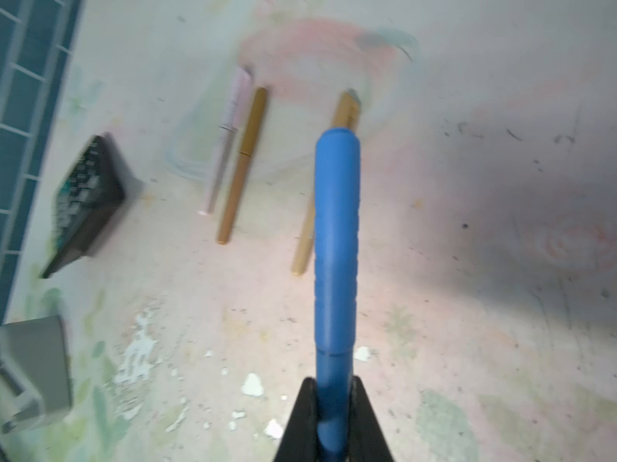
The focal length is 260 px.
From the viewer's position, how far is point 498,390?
13.9 centimetres

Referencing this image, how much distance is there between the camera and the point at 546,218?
14.1 cm

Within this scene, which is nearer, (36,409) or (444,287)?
(444,287)

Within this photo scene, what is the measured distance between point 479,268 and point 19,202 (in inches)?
27.15

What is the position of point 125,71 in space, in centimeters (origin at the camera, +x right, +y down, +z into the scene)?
(-24.4, -20.1, 38.2)

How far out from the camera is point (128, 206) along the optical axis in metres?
0.34

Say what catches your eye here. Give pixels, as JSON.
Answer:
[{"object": "blue plastic pen", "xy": [336, 239]}]

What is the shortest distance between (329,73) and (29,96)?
55.1 centimetres

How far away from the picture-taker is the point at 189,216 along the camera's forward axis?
28.3cm

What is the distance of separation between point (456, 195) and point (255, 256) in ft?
0.54

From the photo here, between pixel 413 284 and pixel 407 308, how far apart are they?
1.5cm

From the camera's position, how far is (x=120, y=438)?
0.934 ft

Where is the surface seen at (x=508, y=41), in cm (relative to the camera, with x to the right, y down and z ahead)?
(13.1, -11.6, 16.5)

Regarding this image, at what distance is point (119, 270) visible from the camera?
12.81 inches

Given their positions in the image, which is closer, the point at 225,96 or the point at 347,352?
the point at 347,352

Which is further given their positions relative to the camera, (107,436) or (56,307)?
(56,307)

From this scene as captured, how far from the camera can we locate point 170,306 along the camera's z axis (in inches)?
10.87

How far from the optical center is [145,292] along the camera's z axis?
29.8 centimetres
